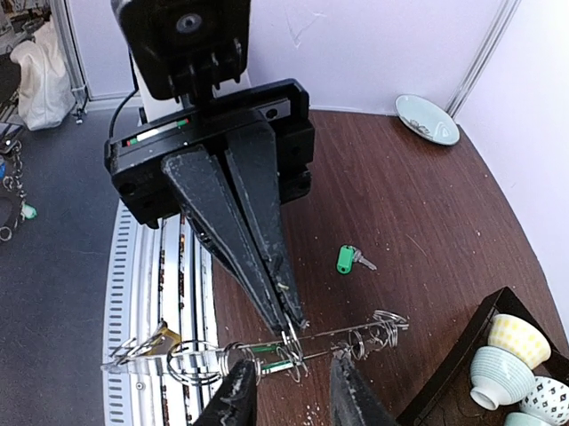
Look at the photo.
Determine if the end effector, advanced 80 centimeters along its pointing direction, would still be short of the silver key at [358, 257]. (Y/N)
N

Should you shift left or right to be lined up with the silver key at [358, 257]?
Pretty sure it's right.

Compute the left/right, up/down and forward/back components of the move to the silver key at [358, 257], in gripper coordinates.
The gripper should go 11.0 centimeters right, 16.8 centimeters down and 33.9 centimeters forward.

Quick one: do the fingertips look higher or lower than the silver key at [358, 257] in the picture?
The fingertips are lower in the picture.

